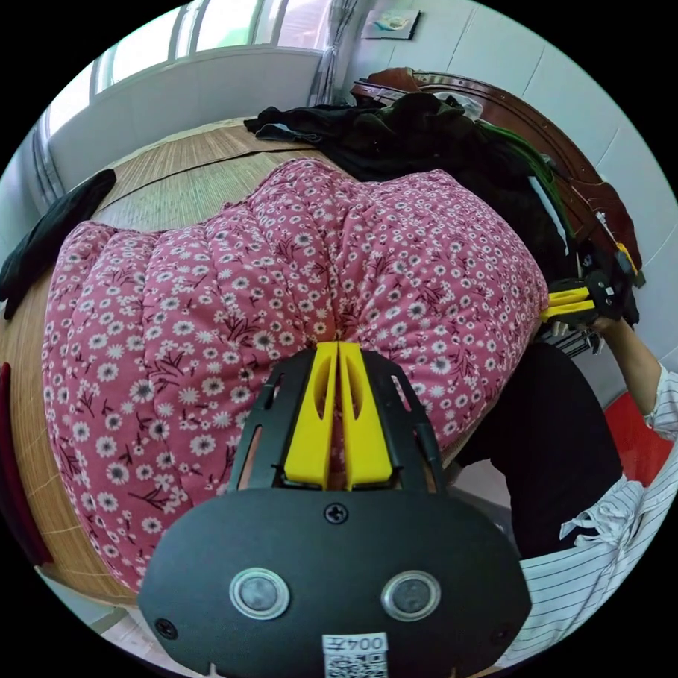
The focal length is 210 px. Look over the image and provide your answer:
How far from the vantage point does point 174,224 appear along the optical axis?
26.7 centimetres

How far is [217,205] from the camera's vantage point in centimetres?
30.3

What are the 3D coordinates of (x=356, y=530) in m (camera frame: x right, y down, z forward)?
(0.005, 0.048, 0.039)

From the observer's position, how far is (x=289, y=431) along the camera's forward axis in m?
0.071

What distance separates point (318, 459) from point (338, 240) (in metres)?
0.178

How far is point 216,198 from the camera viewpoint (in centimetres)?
31.4

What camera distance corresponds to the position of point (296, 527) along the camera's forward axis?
0.127 feet

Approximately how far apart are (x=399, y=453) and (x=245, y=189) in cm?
48.8

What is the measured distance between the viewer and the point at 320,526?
40 millimetres

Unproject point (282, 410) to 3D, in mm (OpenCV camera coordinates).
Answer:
(-23, 28, 79)

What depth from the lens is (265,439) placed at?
0.221 ft

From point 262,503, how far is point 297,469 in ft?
0.057

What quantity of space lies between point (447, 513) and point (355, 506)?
2.6 centimetres

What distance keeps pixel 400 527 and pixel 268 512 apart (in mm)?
35

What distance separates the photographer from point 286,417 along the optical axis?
0.250ft

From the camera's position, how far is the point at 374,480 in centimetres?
5.8

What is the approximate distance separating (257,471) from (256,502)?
0.014 metres

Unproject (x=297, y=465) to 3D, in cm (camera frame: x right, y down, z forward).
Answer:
(-1.3, 4.1, 6.0)
